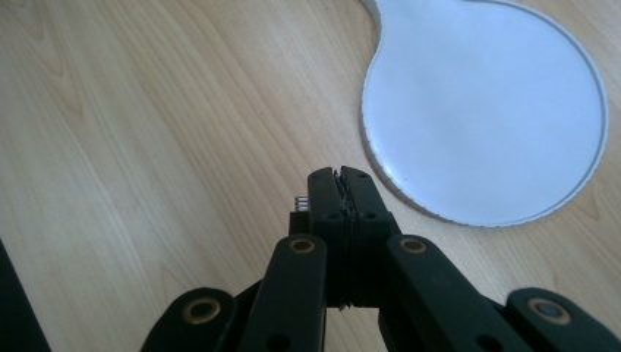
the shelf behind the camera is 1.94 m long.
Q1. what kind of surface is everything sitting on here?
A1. it's a light wood-grain surface, probably a tabletop or floor.

Q2. Tell me the distance from the viewpoint to the surface at (x=416, y=18). Answer in mm.
A2. 238 mm.

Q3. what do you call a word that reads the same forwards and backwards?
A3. a palindrome

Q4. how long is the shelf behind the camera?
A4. the shelf behind the camera is 1.94 m long.

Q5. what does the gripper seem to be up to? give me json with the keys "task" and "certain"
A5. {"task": "possibly approaching or moving away from the white rounded object", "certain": false}

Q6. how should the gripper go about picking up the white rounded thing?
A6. pinch it gently by its rim or the narrower part, so it doesn't slip or get marked.

